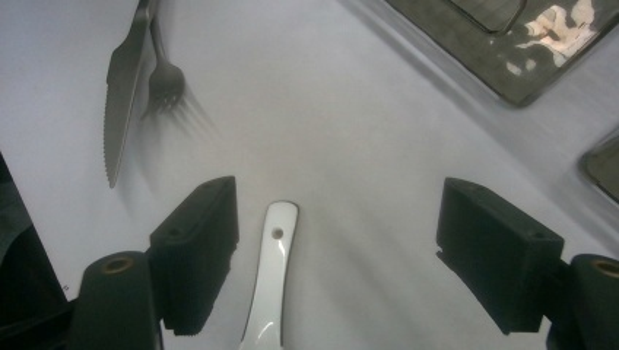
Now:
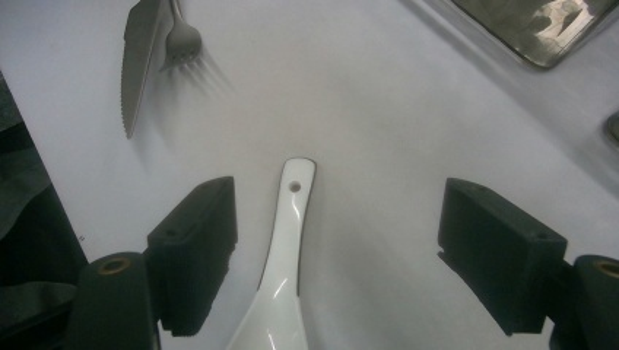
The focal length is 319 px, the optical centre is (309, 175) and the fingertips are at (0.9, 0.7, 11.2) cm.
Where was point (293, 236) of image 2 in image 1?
[276, 281]
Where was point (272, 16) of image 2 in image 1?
[254, 54]
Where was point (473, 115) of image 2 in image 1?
[453, 153]
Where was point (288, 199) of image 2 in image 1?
[270, 245]
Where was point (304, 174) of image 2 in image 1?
[286, 219]
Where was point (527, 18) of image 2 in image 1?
[502, 56]
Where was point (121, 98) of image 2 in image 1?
[104, 145]
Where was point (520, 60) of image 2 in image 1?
[497, 96]
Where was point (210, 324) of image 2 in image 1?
out of view
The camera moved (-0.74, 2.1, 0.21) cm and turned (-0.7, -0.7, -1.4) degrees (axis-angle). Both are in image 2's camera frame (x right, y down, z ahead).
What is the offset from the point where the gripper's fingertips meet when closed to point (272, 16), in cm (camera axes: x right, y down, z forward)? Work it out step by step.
Same point in image 1: (254, 54)
Lens distortion: small
Corrected for the turn = (254, 54) rotated by (0.7, 0.7, 1.4) degrees = (261, 48)
Shift in y = 48 - 16 = 32 px
Pixels from centre = 48 - 175 = -127 px
Depth = (focal length · move down - pixels from centre · move ahead) / shift = (319 · 2.1 - (-127) · 0.21) / 32 = (669.9 - (-26.67)) / 32 = 696.57 / 32 = 21.8 cm
Right of the camera = (x - centre x) · depth / focal length = (272 - 309) · 21.8 / 319 = -2.5 cm
Down from the camera = (y - centre y) · depth / focal length = (16 - 175) · 21.8 / 319 = -10.9 cm
From the fingertips = (right, down, depth) - fingertips = (-2.5, -10.9, 21.8) - (0.9, 0.7, 11.2) = (-3.4, -11.6, 10.6) cm
Between the fingers? no
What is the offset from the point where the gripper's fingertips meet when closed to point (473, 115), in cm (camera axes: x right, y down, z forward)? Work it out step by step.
Same point in image 1: (453, 153)
Lens distortion: small
Corrected for the turn = (453, 153) rotated by (0.7, 0.7, 1.4) degrees = (458, 153)
Shift in y = 153 - 115 = 38 px
Pixels from centre = 153 - 175 = -22 px
Depth = (focal length · move down - pixels from centre · move ahead) / shift = (319 · 2.1 - (-22) · 0.21) / 38 = (669.9 - (-4.62)) / 38 = 674.52 / 38 = 17.8 cm
Right of the camera ≈ 9.3 cm
Down from the camera ≈ -3.3 cm
From the fingertips = (right, down, depth) - fingertips = (9.3, -3.3, 17.8) - (0.9, 0.7, 11.2) = (8.4, -4.0, 6.6) cm
Between the fingers? no
